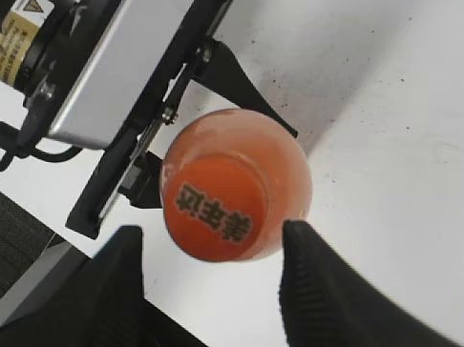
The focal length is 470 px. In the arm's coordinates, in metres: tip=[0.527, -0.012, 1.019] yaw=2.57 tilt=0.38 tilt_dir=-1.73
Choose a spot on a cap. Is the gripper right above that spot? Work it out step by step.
Cap: pixel (217, 209)
Going straight down, the gripper lands at: (214, 255)
Offset right in the picture ≈ 0.000 m
Offset up in the picture ≈ 0.012 m
Picture right, in the arm's axes = (cos(yaw), sin(yaw)) = (cos(2.57), sin(2.57)) = (-0.841, 0.541)
Picture up, in the arm's axes = (-sin(yaw), cos(yaw)) = (-0.541, -0.841)
Move = offset right × picture right + offset up × picture up = 0.000 × (-0.841, 0.541) + 0.012 × (-0.541, -0.841) = (-0.006, -0.010) m
Target = tip + move = (0.527, -0.012) + (-0.006, -0.010) = (0.521, -0.022) m
Distance to move = √((-0.006)² + (-0.010)²) = 0.012 m
Lined up (within 0.02 m)? 0.012 < 0.02, so yes
